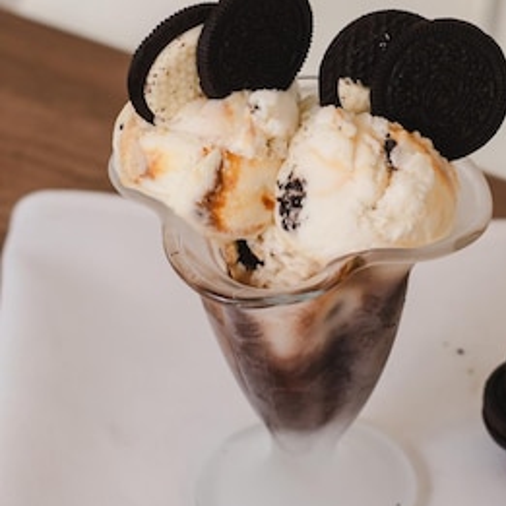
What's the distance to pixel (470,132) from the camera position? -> 83.4 cm
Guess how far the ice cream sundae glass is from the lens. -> 81.0 cm
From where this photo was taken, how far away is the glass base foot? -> 91.7 cm
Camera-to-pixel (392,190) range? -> 80.9 cm
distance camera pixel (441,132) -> 83.2 cm
